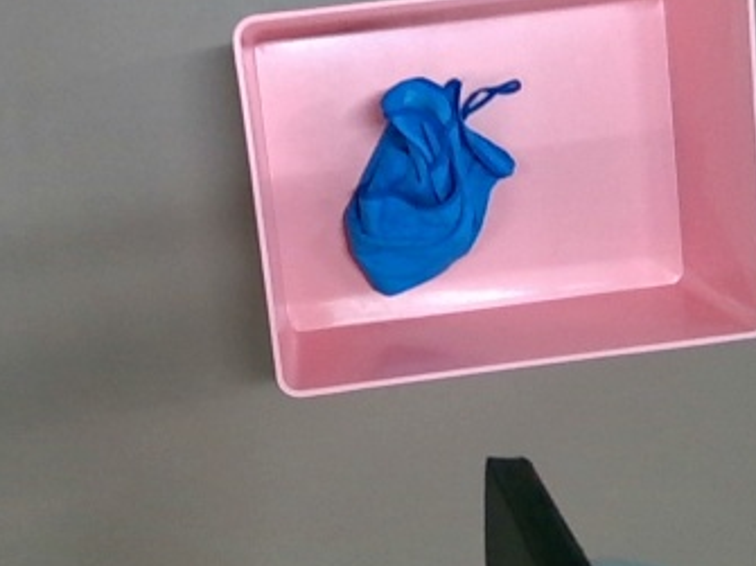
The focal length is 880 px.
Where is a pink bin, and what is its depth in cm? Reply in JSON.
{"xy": [623, 240], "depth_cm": 63.9}
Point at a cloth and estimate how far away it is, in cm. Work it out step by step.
Position in the image: (432, 172)
Edge pixels: (395, 294), (460, 97)
Apparent size = √((460 − 395)² + (294 − 97)²) = 207 px
Real size ≈ 14.8 cm
Distance from the camera = focal length × real size / apparent size = 880 × 14.8 / 207 = 62.9 cm
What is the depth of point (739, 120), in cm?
55.9
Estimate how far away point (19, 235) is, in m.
0.629
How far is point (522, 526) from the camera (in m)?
0.126
